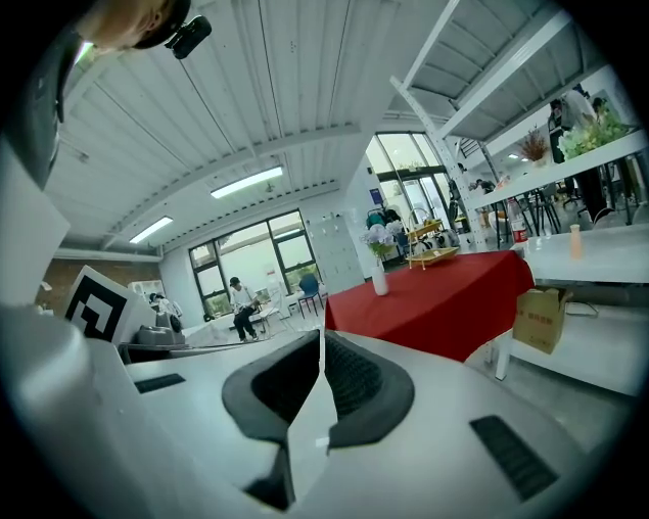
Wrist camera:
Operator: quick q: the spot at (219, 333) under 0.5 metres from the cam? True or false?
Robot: false
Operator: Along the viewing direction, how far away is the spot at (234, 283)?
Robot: 2.80 metres
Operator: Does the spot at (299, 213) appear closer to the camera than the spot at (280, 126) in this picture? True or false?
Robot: false
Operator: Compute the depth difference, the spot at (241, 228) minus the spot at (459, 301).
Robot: 3.39 metres
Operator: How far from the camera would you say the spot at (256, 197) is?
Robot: 3.24 metres
